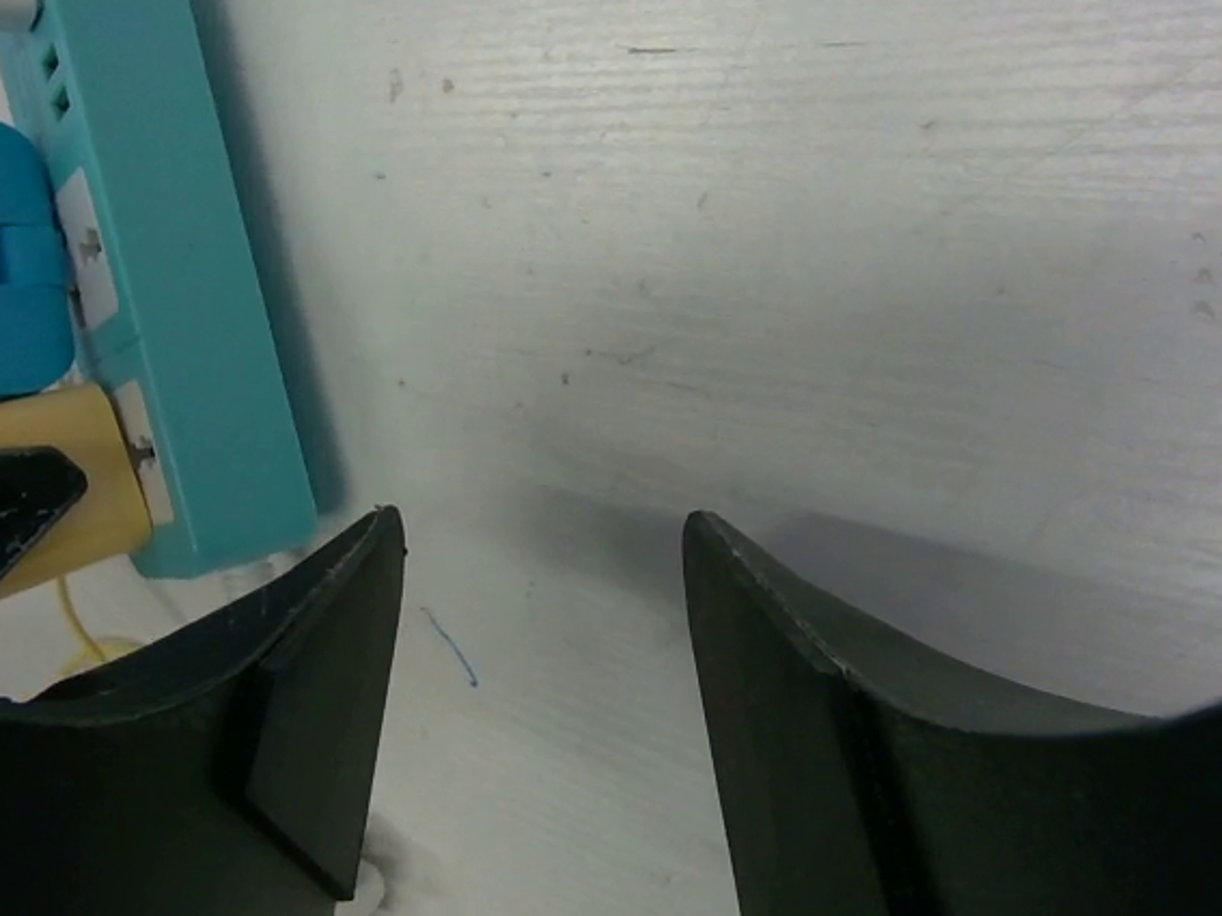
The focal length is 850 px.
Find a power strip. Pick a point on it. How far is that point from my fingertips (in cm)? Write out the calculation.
Where the fingertips would meet: pixel (541, 531), depth: about 14.9 cm
Power strip: pixel (108, 91), depth: about 18.2 cm
Forward = object depth - fingertip depth = 18.2 - 14.9 = 3.3 cm
Right of the fingertips: about -9.4 cm
Down from the fingertips: about -9.1 cm
Distance = sqrt(forward^2 + right^2 + down^2) = sqrt(3.3^2 + (-9.4)^2 + (-9.1)^2) = 13.5 cm
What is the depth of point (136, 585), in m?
0.28
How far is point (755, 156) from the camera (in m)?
0.15
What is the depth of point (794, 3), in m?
0.14
